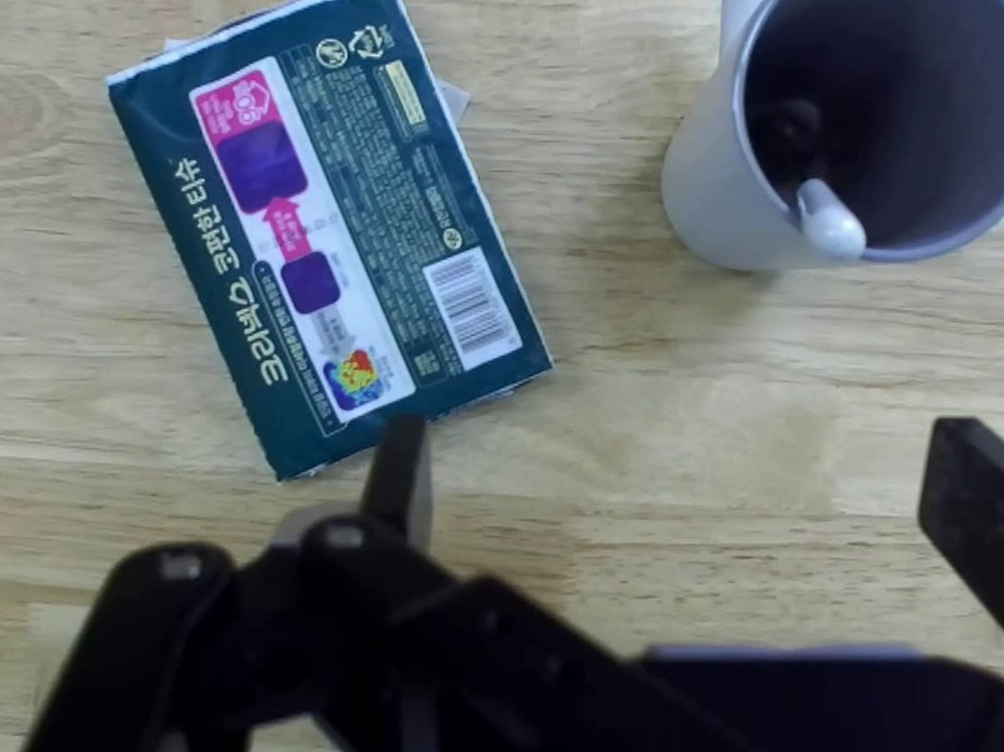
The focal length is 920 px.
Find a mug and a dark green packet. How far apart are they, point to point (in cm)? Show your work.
Mug: at (852, 153), depth ≈ 33.8 cm
Dark green packet: at (285, 118), depth ≈ 32.7 cm
Gap across the image ≈ 20.6 cm
Depth gap = 33.8 − 32.7 = 1.1 cm
Total distance = √(gap across the image² + depth gap²) = √(20.6² + 1.1²) = 20.6 cm
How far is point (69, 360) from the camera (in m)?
0.356
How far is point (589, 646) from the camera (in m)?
0.089
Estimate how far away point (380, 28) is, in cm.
33.6
